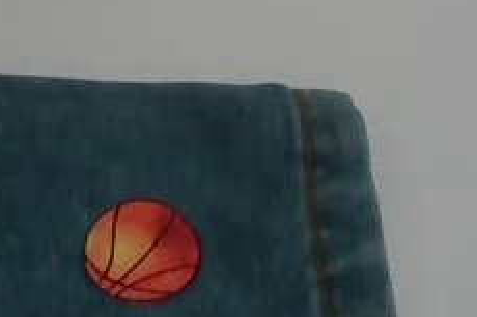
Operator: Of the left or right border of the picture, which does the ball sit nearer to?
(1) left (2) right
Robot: 1
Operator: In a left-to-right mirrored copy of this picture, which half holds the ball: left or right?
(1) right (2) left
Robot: 1
